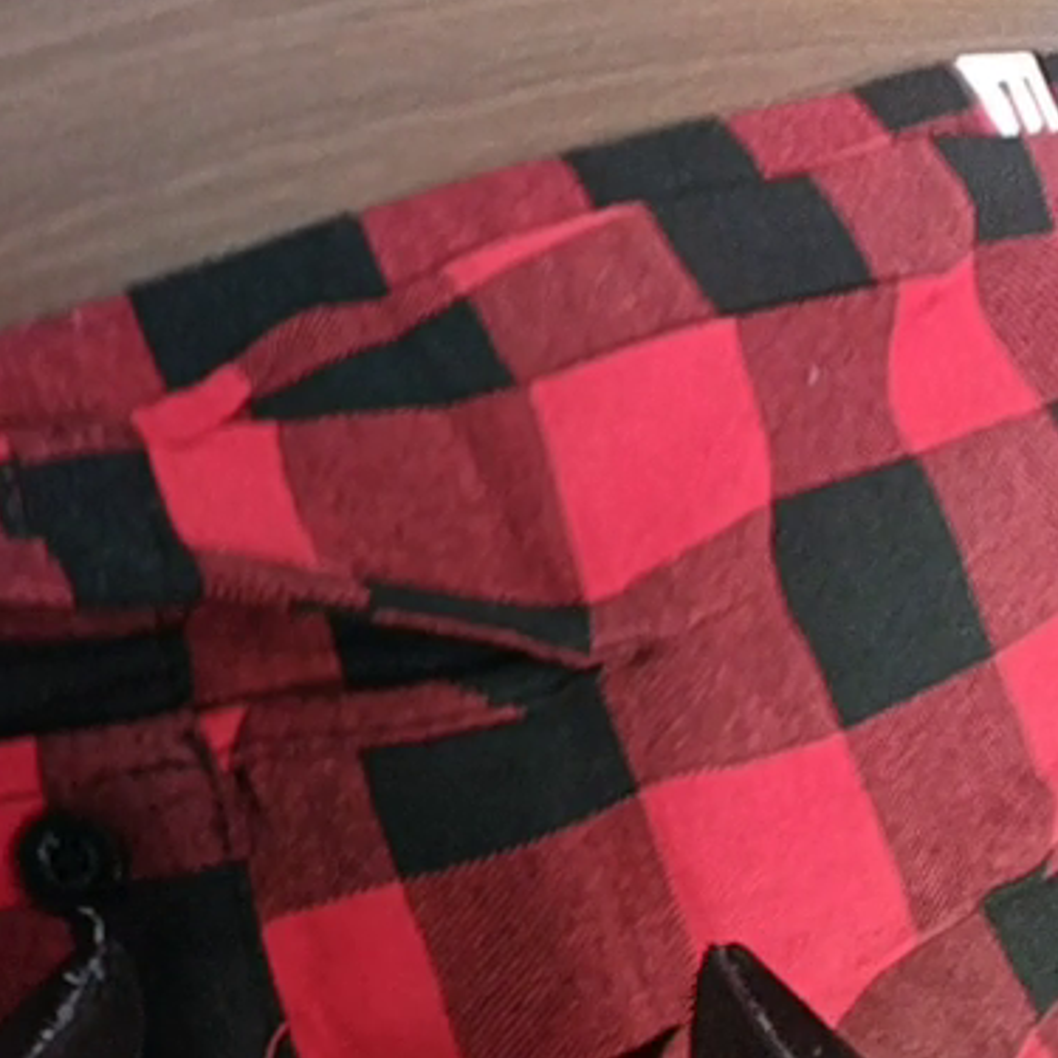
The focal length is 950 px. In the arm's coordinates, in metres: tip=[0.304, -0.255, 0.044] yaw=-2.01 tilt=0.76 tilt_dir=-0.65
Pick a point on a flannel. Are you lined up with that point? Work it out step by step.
Flannel: at (534, 582)
Going straight down, the gripper lands at: (385, 968)
Gap right in the picture ~ 0.021 m
Gap up in the picture ~ 0.052 m
Picture right, in the arm's axes = (cos(yaw), sin(yaw)) = (cos(-2.01), sin(-2.01)) = (-0.425, -0.905)
Picture up, in the arm's axes = (-sin(yaw), cos(yaw)) = (0.905, -0.425)
Move = gap right * picture right + gap up * picture up = 0.021 * (-0.425, -0.905) + 0.052 * (0.905, -0.425) = (0.038, -0.041) m
New position = tip + move = (0.304, -0.255) + (0.038, -0.041) = (0.342, -0.296) m
Length of the move = sqrt(0.038**2 + (-0.041)**2) = 0.056 m
Lined up (within 0.02 m)? 0.056 >= 0.02, so no
